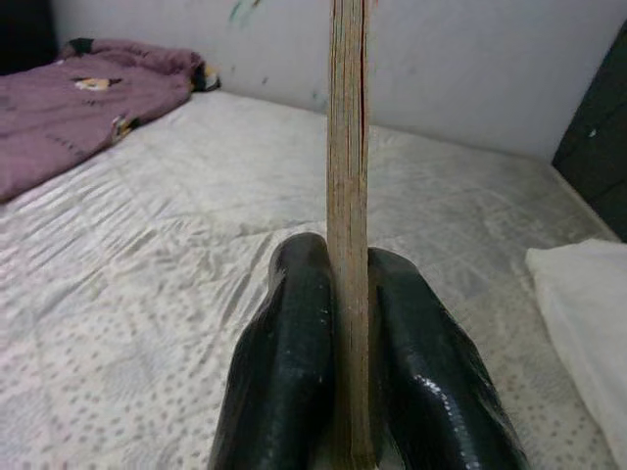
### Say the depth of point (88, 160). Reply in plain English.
Point (88, 160) appears at a camera distance of 865 mm.

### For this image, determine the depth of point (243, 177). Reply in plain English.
The estimated depth of point (243, 177) from the camera is 911 mm.

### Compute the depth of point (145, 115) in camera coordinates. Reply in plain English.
The distance between the camera and point (145, 115) comes out to 1088 mm.

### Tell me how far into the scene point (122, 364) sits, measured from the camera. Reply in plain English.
Point (122, 364) sits 466 mm from the camera.

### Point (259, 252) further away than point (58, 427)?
yes

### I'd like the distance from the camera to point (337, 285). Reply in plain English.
In this image, the depth of point (337, 285) is roughly 78 mm.

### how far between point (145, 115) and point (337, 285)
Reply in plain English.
In the real scene, point (145, 115) and point (337, 285) are separated by 1164 mm, point to point.

